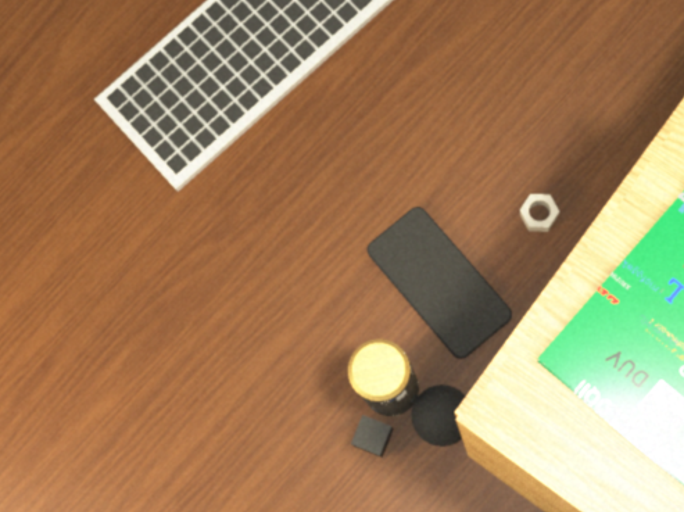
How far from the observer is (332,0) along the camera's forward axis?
133.9 cm

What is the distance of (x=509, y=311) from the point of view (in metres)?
1.257

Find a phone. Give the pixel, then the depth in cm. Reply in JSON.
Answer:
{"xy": [439, 282], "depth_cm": 127.2}

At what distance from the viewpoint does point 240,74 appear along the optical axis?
1333 millimetres

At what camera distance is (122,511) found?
49.87 inches

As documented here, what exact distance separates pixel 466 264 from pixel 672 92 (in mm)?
263

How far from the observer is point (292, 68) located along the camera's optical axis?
1.328 metres

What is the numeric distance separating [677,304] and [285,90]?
55.1 cm

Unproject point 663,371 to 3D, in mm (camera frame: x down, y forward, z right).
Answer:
(77, 892, 216)

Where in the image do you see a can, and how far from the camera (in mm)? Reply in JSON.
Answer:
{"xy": [383, 378], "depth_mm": 1131}

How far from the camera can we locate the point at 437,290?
1270 millimetres

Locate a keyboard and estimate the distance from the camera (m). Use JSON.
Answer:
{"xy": [268, 28], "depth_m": 1.341}

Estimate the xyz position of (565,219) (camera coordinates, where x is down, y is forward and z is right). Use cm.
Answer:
(-3.5, 127.9, 21.5)

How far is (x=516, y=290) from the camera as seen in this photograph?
1269 mm

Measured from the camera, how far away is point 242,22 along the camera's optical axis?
1.349m
